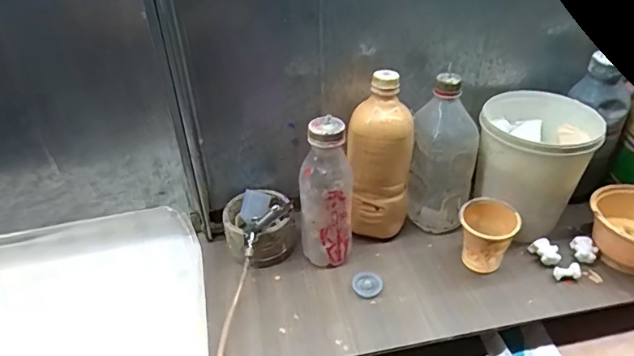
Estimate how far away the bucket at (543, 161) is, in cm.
59.6
